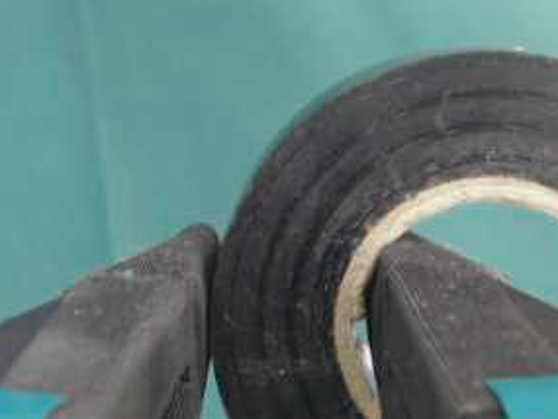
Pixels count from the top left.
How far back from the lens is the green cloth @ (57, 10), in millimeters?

roughly 398 millimeters

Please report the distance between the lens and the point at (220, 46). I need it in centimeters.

roughly 40 centimeters

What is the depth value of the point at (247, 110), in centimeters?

roughly 40 centimeters

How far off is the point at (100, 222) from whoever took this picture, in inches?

roughly 15 inches

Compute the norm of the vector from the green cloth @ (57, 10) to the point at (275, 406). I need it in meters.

roughly 0.28 meters

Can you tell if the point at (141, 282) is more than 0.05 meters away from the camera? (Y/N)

Y

